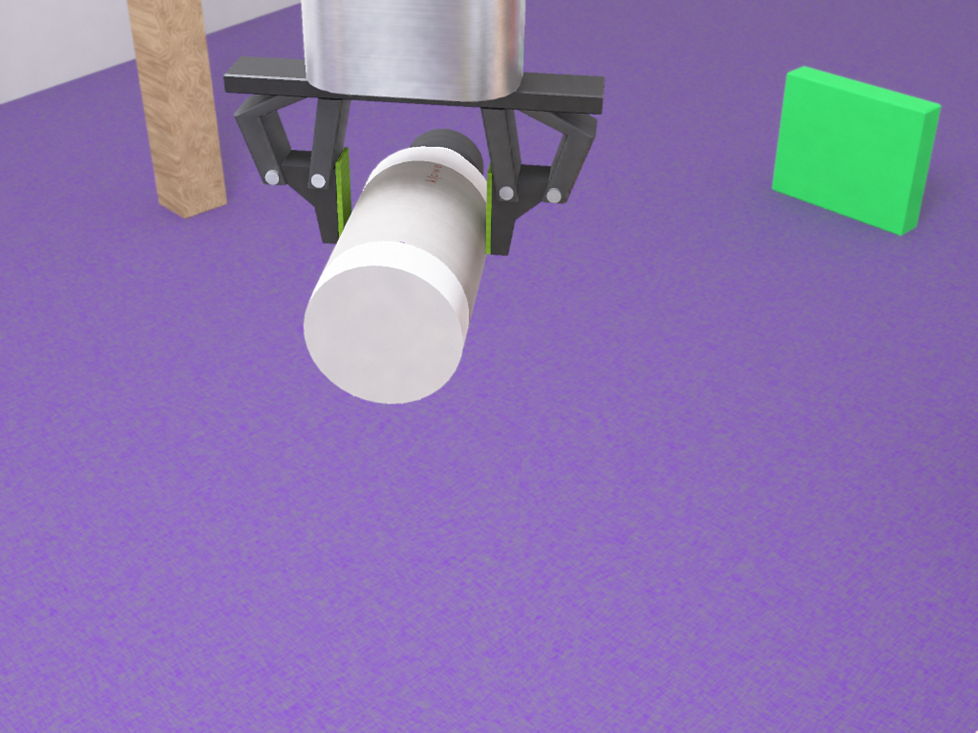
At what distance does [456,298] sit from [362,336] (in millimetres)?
30

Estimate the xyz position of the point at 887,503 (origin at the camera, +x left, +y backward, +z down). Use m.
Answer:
(-0.626, -1.932, 0.215)

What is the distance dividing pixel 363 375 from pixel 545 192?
0.08m

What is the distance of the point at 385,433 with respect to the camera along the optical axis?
209.4 cm

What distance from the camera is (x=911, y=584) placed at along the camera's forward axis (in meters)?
1.77

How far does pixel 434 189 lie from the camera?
0.39 metres

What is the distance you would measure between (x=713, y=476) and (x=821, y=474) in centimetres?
17.6

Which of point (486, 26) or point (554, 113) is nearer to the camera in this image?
point (486, 26)

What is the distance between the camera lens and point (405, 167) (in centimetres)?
40.5

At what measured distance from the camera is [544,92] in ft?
1.22

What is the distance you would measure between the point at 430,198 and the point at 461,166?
0.03 metres

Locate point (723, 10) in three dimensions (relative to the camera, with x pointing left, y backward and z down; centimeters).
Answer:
(-79.2, -415.8, -120.2)

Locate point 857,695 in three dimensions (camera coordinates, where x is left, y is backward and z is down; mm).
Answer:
(-478, -1599, 427)

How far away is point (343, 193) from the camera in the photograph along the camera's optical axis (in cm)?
40.0

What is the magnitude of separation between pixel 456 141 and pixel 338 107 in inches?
3.05

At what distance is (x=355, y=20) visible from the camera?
0.35 metres

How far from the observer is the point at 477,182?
16.34 inches

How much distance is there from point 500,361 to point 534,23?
82.21 inches

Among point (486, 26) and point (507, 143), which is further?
point (507, 143)

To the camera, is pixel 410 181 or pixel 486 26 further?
pixel 410 181

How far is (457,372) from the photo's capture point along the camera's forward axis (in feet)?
7.40

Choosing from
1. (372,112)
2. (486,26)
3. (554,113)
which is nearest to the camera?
(486,26)

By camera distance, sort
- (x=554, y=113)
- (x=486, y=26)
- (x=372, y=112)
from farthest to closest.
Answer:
(x=372, y=112), (x=554, y=113), (x=486, y=26)
